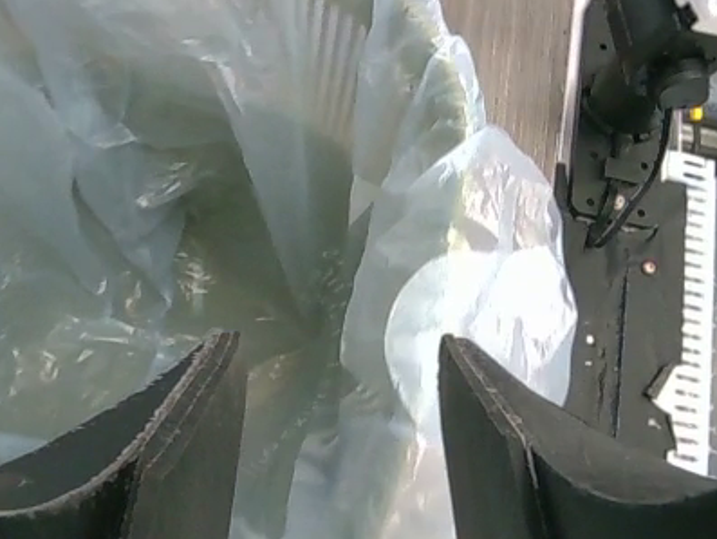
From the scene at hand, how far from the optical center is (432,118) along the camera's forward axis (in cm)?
21.1

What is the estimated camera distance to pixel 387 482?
0.575ft

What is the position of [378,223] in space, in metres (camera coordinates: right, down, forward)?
(0.006, -0.015, 0.225)

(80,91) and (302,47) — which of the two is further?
(80,91)

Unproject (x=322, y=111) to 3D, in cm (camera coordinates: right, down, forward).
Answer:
(-1.4, -5.9, 26.6)

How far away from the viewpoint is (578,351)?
50.7cm

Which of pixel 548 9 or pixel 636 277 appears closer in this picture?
pixel 636 277

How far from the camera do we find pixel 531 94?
56.3 centimetres

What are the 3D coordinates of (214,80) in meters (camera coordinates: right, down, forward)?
(-0.056, -0.073, 0.272)

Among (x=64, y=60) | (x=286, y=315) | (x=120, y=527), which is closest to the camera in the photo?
(x=120, y=527)

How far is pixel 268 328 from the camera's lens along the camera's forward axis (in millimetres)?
411

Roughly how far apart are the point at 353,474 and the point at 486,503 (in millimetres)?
91

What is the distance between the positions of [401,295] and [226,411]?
2.95 inches

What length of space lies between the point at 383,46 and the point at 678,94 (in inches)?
11.92

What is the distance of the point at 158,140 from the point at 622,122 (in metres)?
0.35

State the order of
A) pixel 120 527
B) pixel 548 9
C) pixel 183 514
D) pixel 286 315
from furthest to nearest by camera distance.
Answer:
1. pixel 548 9
2. pixel 286 315
3. pixel 183 514
4. pixel 120 527

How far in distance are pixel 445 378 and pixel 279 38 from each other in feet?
0.51

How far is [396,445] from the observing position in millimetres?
177

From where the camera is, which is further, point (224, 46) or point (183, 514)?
point (224, 46)

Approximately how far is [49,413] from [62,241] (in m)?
0.09

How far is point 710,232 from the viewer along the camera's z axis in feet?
1.78

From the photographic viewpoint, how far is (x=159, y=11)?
0.824 feet

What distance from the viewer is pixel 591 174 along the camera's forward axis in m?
0.54
